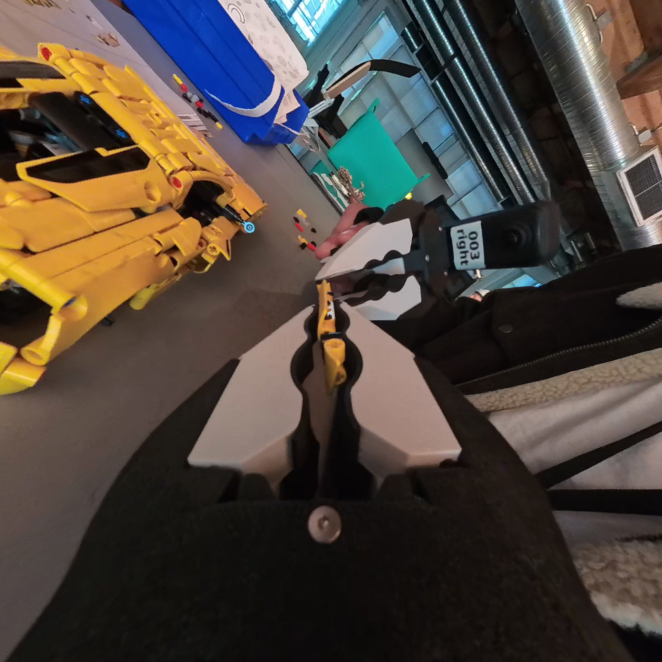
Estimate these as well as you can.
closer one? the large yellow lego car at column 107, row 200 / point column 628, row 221 The large yellow lego car at column 107, row 200, by the look of it.
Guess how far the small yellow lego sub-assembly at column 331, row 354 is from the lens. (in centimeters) Roughly 9.7 cm from the viewpoint.
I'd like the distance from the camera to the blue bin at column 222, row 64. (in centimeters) Around 40.9 cm.
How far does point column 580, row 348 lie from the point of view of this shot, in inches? Roughly 10.9 in from the viewpoint.
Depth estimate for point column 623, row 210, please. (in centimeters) Maybe 300.8 cm.
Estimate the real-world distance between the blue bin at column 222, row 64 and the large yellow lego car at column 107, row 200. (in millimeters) About 458 mm.
